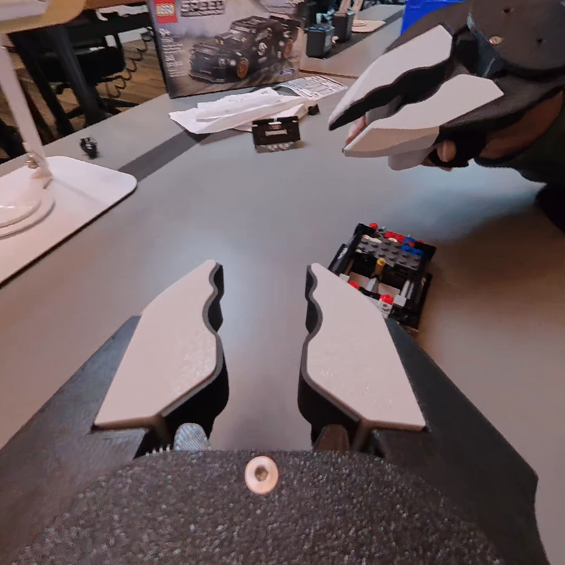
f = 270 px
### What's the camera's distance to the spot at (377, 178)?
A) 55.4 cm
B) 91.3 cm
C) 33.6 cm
C

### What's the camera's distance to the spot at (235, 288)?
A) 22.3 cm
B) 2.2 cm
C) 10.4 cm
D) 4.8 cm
A

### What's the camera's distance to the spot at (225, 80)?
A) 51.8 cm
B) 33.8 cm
A

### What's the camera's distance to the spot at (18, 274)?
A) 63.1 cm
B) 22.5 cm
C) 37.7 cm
B

